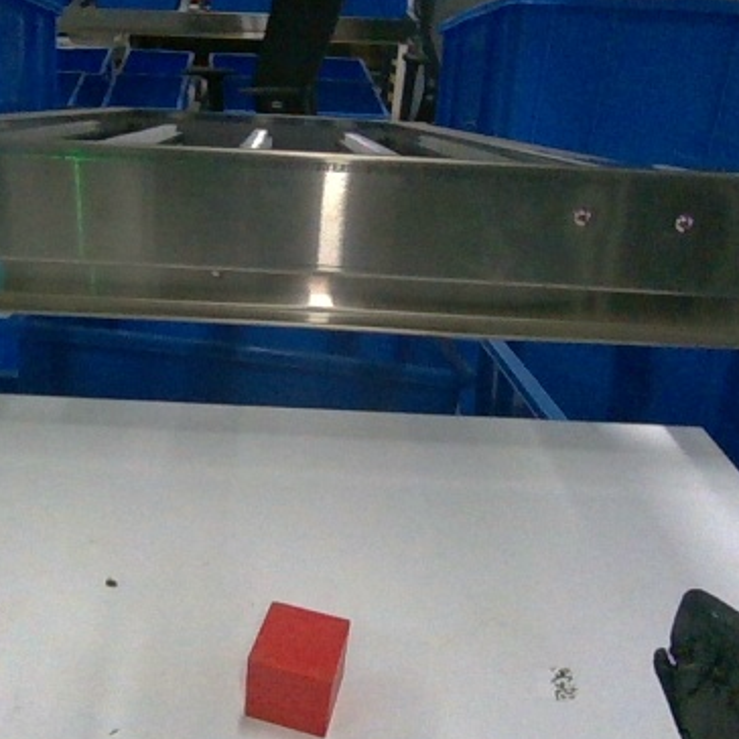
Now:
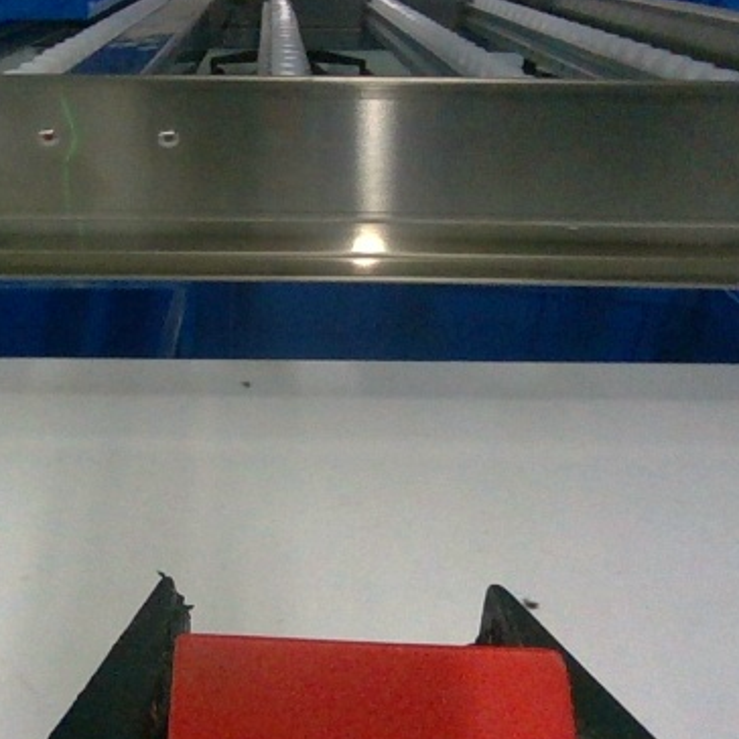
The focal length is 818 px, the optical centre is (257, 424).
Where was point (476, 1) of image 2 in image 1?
[347, 139]
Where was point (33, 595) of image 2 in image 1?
out of view
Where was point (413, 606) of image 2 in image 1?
[6, 582]
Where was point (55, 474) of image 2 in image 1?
out of view
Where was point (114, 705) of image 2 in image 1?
on the gripper
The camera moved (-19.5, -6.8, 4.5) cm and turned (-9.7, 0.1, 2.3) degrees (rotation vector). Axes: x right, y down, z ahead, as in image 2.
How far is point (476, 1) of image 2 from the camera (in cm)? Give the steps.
Match in image 1: (347, 139)
Lens distortion: small
Without the rotation = (347, 139) rotated by (9.7, -0.1, -2.3) degrees = (337, -31)
Parallax in x = 337 - 476 = -139 px
Pixels from centre = 337 - 257 = 80 px
Depth = (focal length * move right - pixels from centre * move ahead) / parallax = (818 * (-19.5) - 80 * 4.5) / (-139) = (-15951 - 360) / (-139) = -16311 / (-139) = 117.3 cm
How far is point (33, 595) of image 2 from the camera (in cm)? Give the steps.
Match in image 1: out of view, so can't triangulate
Estimated depth ≈ 37.4 cm
